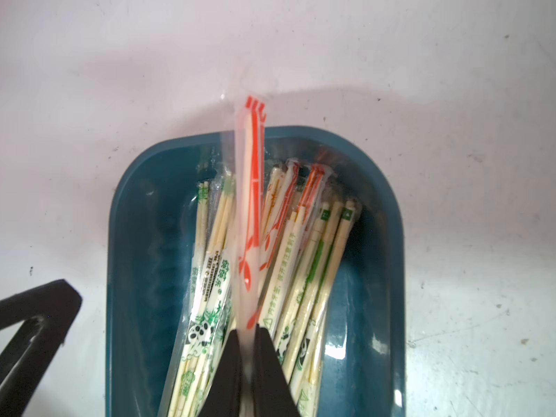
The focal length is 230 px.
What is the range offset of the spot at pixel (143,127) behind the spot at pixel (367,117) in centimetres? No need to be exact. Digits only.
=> 4
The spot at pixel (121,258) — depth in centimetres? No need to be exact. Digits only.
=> 15
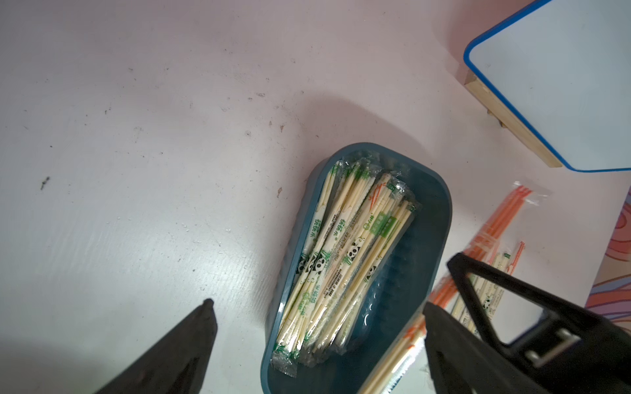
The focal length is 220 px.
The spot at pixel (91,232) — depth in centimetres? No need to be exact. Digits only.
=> 19
